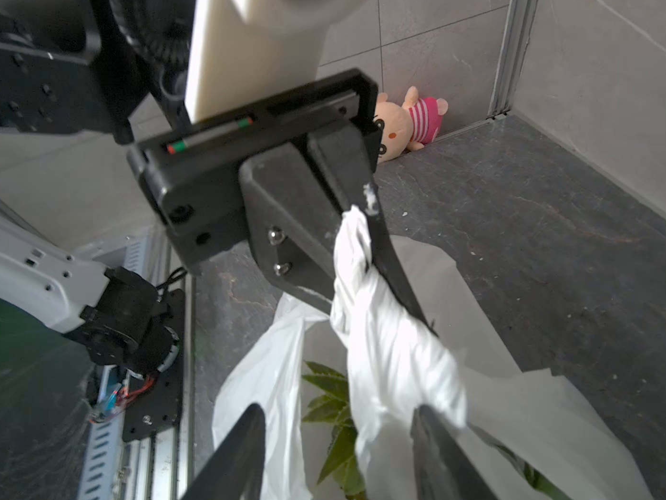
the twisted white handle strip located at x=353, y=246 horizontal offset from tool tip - 0.2 centimetres right.
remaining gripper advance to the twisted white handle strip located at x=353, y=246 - 2.6 centimetres.
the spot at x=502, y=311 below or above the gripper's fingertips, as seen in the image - Above.
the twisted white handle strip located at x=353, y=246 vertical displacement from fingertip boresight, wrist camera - 4.0 centimetres up.
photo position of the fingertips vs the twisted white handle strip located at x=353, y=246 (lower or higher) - Lower.
